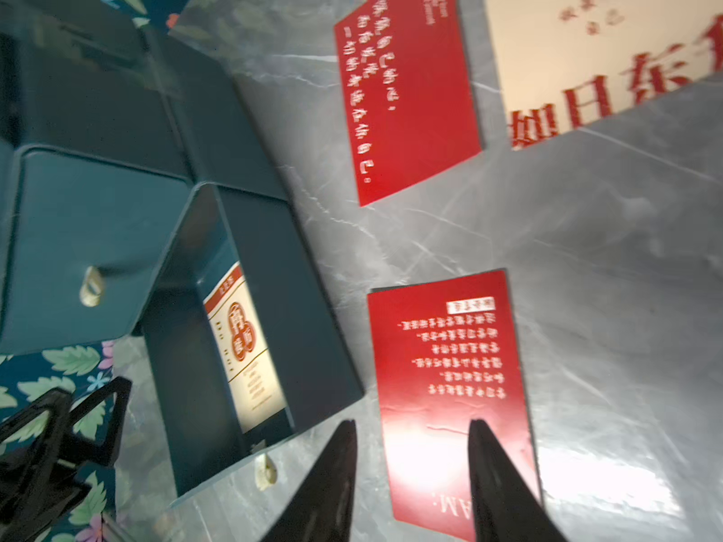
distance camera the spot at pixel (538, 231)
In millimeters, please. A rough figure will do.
About 147 mm from the camera.

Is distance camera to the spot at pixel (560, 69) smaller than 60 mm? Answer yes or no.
No

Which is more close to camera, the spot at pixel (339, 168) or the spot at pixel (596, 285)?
The spot at pixel (596, 285) is nearer.

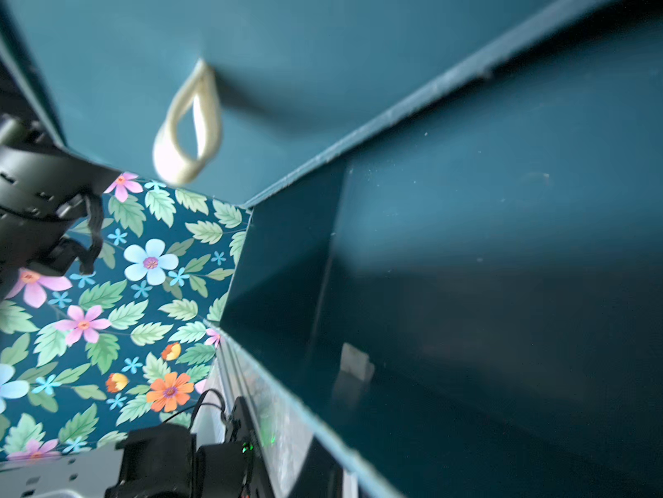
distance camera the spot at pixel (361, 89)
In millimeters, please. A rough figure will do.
About 61 mm from the camera.

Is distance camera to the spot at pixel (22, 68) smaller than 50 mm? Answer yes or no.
No

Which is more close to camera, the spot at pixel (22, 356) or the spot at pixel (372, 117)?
The spot at pixel (372, 117) is nearer.

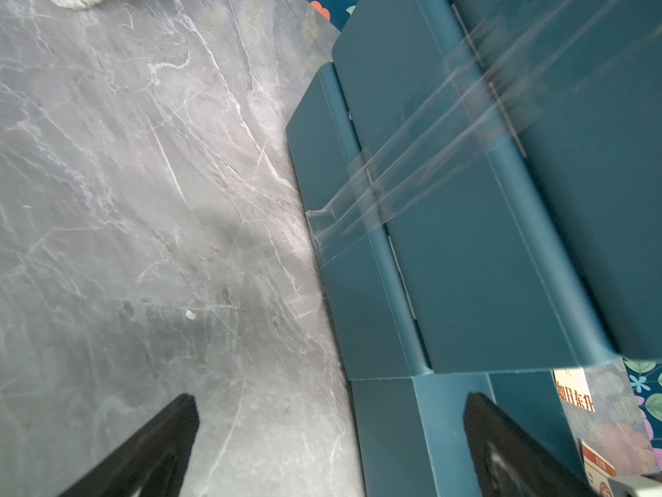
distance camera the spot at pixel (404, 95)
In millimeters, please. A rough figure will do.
About 146 mm from the camera.

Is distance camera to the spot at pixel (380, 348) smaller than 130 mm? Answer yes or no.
No

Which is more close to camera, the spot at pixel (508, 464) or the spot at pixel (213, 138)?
The spot at pixel (508, 464) is nearer.

